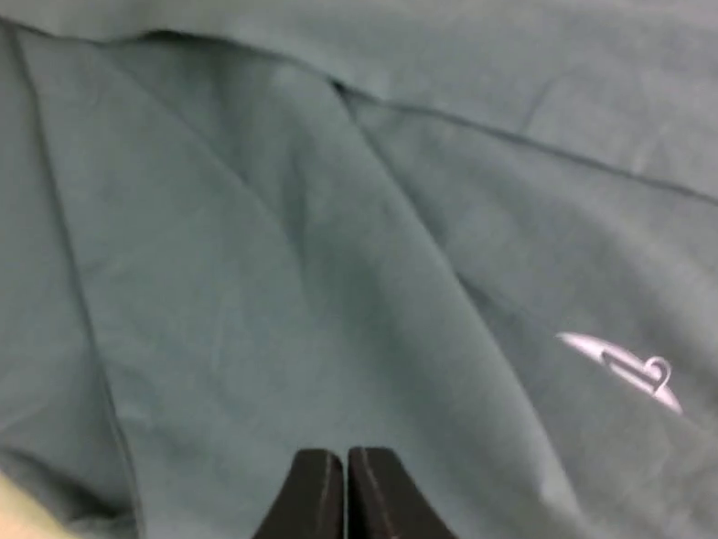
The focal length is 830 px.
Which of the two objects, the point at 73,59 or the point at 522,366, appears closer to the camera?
the point at 522,366

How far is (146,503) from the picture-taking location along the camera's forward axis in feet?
0.89

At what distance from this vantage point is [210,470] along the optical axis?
11.33 inches

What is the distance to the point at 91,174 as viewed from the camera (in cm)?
34.7

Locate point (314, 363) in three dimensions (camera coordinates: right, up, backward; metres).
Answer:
(-0.017, -0.035, -0.306)

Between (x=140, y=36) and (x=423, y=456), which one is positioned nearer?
(x=423, y=456)

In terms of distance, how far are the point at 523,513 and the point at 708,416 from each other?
0.07 metres

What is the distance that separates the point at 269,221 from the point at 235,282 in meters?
0.03

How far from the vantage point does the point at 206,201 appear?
339 millimetres

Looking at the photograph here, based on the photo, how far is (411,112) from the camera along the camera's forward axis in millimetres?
355

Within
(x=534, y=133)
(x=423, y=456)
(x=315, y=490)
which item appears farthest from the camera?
(x=534, y=133)

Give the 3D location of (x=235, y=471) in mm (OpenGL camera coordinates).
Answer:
(-44, -71, -289)

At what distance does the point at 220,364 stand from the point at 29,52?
0.593 feet

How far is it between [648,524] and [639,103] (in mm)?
170

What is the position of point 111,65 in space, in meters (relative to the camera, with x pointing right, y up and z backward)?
(-0.111, 0.092, -0.372)

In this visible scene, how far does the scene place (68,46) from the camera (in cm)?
37.7

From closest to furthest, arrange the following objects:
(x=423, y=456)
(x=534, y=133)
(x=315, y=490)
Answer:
1. (x=315, y=490)
2. (x=423, y=456)
3. (x=534, y=133)

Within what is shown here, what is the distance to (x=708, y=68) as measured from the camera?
1.176 feet

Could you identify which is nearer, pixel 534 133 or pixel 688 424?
pixel 688 424

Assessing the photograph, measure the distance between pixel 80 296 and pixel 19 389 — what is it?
0.139 ft

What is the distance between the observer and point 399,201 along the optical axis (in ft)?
1.05

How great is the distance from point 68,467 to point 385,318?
0.13m

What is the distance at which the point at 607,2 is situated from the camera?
374 mm
